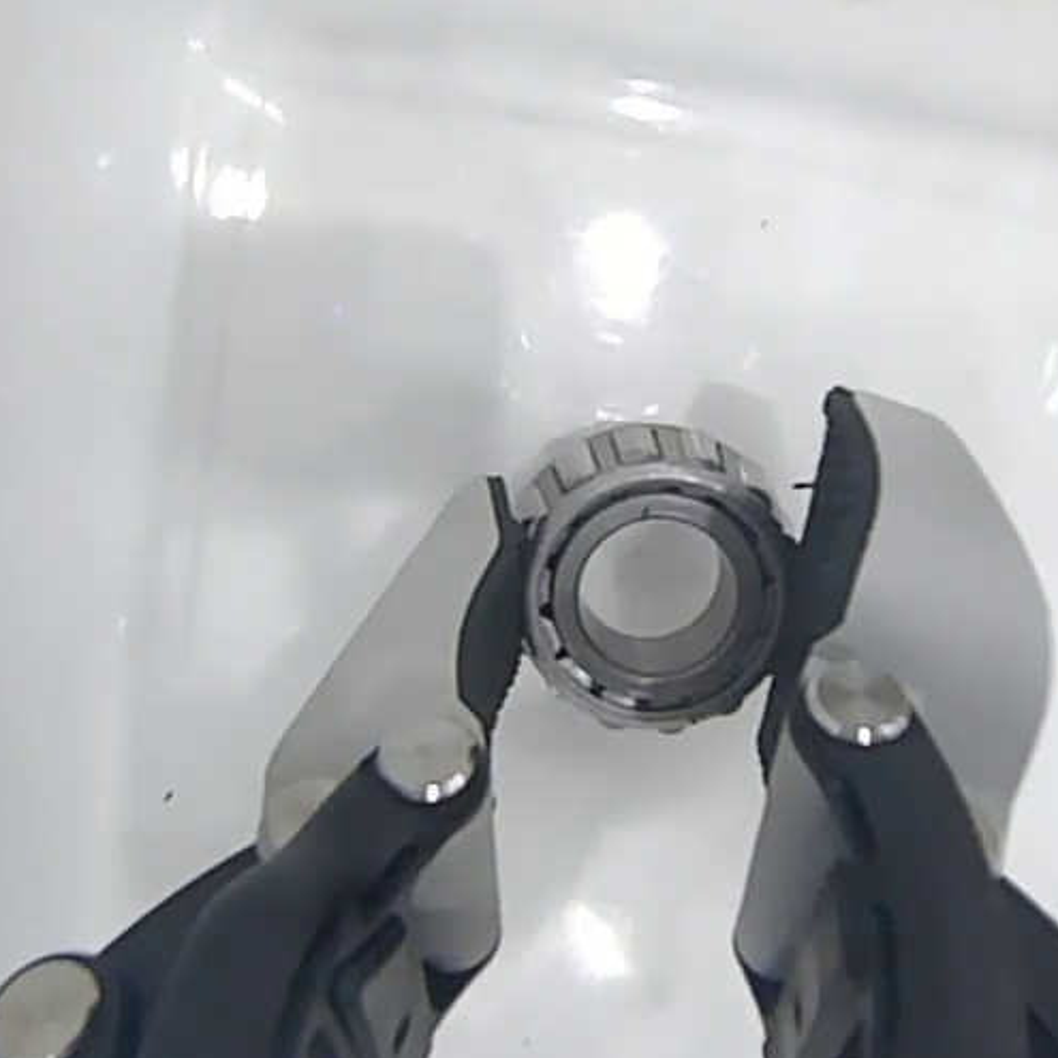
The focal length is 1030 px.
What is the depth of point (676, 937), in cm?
15.7
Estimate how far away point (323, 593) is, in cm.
14.3
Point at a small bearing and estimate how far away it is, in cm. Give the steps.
Pixel: (655, 567)
Edge pixels: (657, 424), (657, 727)
Apparent size = 727 - 424 = 303 px
True size ≈ 3.7 cm
Distance from the camera = focal length · true size / apparent size = 1030 · 3.7 / 303 = 12.6 cm
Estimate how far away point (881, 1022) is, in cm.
6.6
